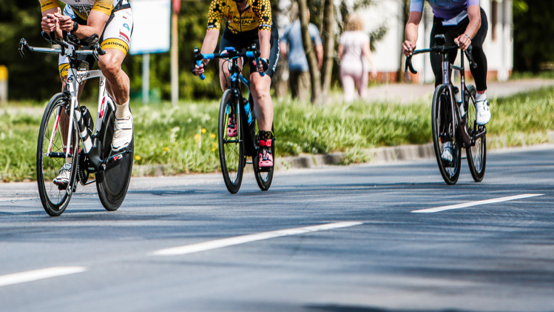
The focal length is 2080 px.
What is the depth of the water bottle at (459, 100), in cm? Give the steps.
Endpoints: (456, 86), (461, 118)
Real size ≈ 29.9 cm
Size in the image = √((461 − 456)² + (118 − 86)²) = 32 px
Distance = focal length × real size / size in the image = 2080 × 29.9 / 32 = 1943.5 cm
